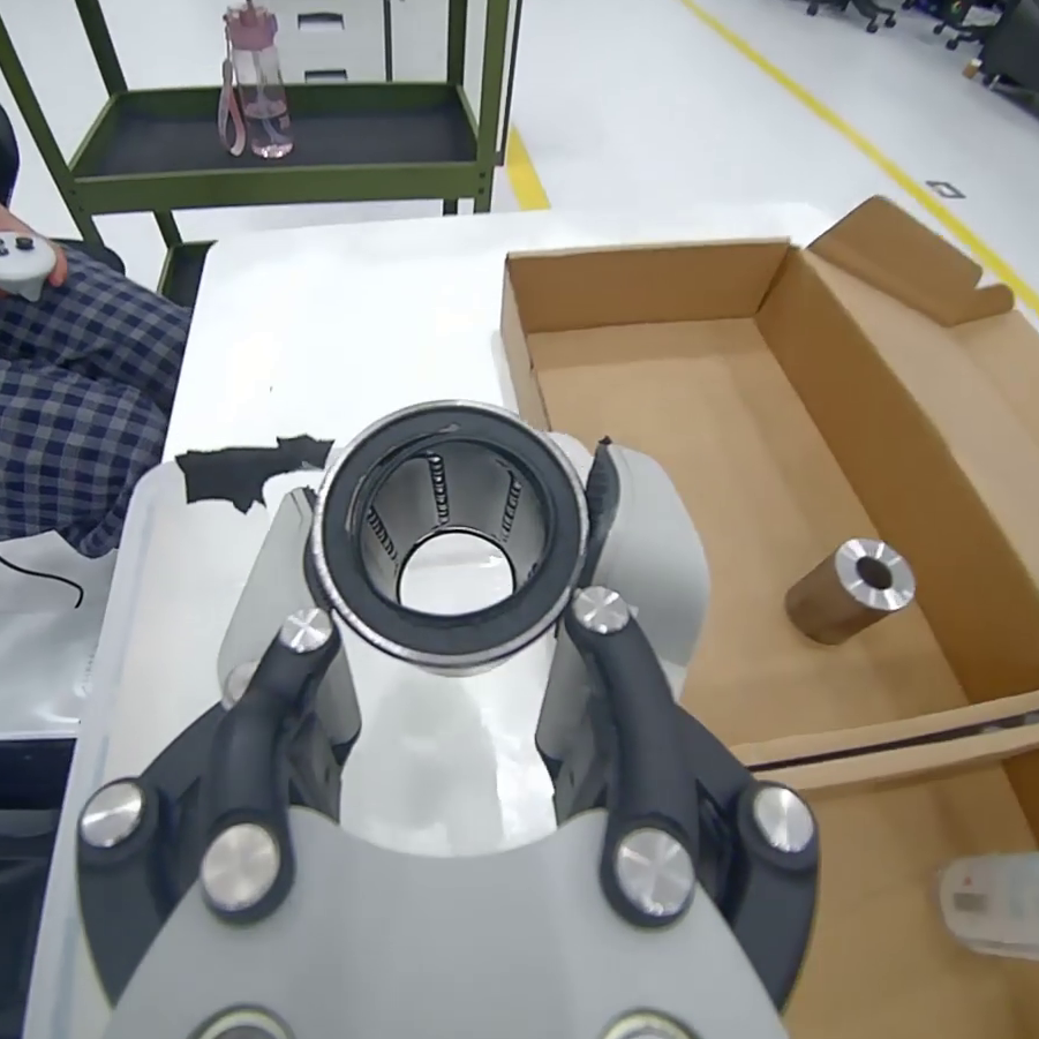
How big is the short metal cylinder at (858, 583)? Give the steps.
Actual size ~ 6.3 cm
Endpoints: (791, 620), (904, 559)
Size in the image = sqrt((904 - 791)**2 + (620 - 559)**2) = 128 px
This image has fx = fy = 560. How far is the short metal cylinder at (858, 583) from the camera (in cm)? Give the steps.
Depth = focal length * actual size / size in the image = 560 * 6.3 / 128 = 27.6 cm
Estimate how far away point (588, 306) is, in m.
0.41
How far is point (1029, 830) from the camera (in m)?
0.24
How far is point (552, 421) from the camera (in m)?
0.38
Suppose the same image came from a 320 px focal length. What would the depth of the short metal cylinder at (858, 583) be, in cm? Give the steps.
Depth = focal length * actual size / size in the image = 320 * 6.3 / 128 = 15.8 cm
